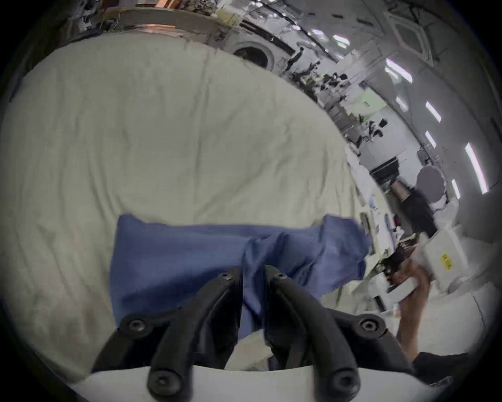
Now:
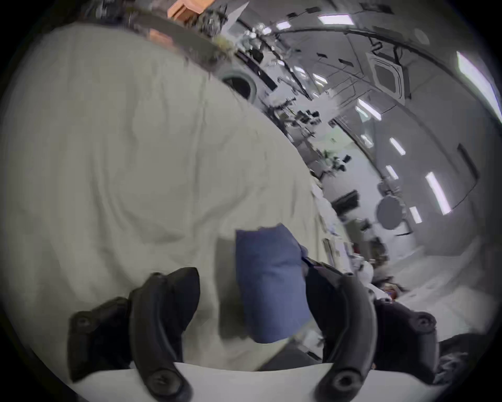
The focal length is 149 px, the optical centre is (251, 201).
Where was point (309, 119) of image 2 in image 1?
[338, 83]
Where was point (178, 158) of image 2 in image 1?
[178, 145]
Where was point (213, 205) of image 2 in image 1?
[219, 188]
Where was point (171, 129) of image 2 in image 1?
[169, 117]
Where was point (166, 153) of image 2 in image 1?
[164, 143]
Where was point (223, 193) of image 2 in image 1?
[232, 173]
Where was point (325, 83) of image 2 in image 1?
[348, 45]
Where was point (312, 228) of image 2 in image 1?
[347, 202]
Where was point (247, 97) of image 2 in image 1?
[264, 66]
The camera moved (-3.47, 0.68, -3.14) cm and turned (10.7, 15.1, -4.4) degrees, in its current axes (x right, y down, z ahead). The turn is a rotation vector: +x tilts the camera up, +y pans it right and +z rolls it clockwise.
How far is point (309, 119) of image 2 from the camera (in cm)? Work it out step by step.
Match in image 1: (338, 83)
Lens distortion: too large to triangulate
Depth ~ 382.3 cm
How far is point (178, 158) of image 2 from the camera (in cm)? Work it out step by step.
Match in image 1: (178, 145)
Lens distortion: too large to triangulate
Depth ~ 18.6 cm
